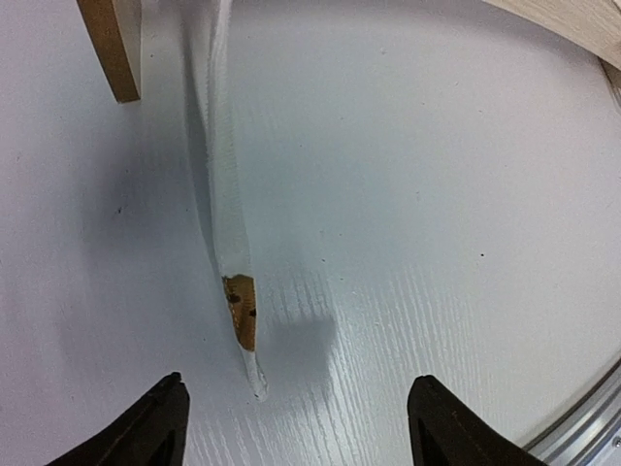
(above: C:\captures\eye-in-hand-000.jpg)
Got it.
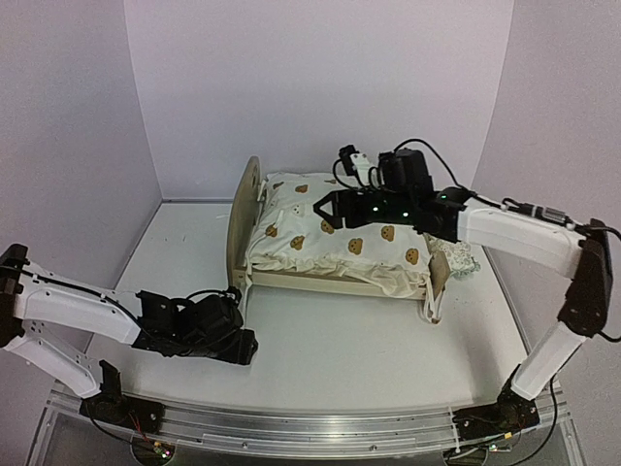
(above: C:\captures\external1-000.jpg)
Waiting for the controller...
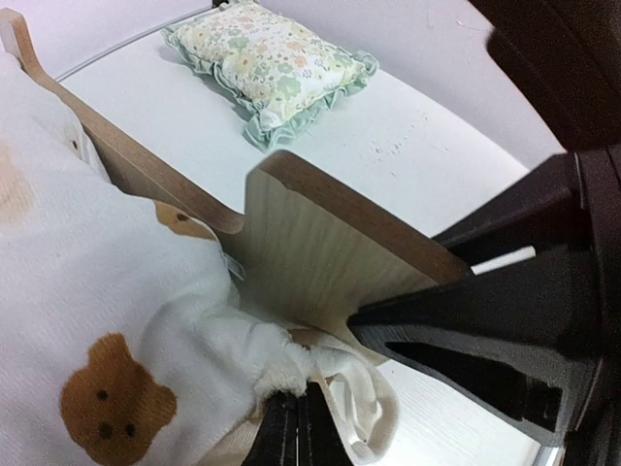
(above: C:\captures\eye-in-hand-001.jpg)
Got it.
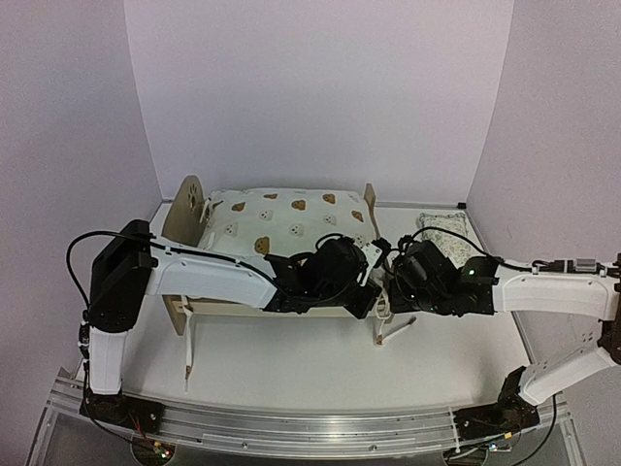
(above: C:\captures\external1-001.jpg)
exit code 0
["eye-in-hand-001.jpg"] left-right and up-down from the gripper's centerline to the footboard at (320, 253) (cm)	right by 0.6, up by 3.8
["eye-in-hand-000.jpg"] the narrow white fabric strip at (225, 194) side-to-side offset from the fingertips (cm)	left by 3.5
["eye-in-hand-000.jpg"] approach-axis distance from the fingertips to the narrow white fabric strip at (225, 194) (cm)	8.0
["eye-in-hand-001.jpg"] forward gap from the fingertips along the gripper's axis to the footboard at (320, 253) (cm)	2.6
